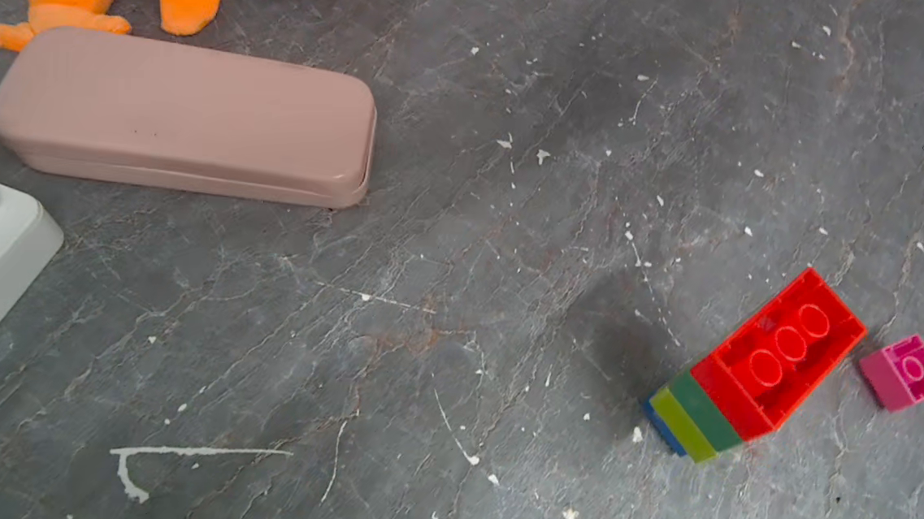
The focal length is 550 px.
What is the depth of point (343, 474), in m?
0.236
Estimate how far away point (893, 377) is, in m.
0.303
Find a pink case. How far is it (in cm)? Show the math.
Position in the image: (110, 107)
Edge pixels: (171, 186), (192, 46)
Apparent span = √((192 - 171)² + (186 - 46)²) = 142 px
Actual span ≈ 7.0 cm
Depth = focal length × actual span / apparent span = 550 × 7.0 / 142 = 27.1 cm
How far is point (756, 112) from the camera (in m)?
0.406
